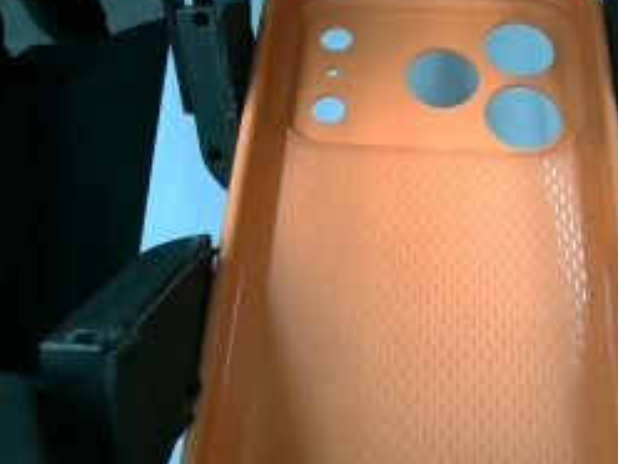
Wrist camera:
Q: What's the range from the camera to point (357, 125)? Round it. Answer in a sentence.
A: As far as I can tell, point (357, 125) is 10 cm from the camera.
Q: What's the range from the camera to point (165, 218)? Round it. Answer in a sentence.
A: As far as I can tell, point (165, 218) is 21 cm from the camera.
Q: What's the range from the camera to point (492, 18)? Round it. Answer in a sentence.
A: As far as I can tell, point (492, 18) is 11 cm from the camera.
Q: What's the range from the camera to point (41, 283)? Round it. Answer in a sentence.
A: As far as I can tell, point (41, 283) is 25 cm from the camera.
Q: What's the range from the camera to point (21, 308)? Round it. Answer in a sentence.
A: As far as I can tell, point (21, 308) is 24 cm from the camera.
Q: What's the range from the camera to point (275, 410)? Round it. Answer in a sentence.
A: As far as I can tell, point (275, 410) is 9 cm from the camera.
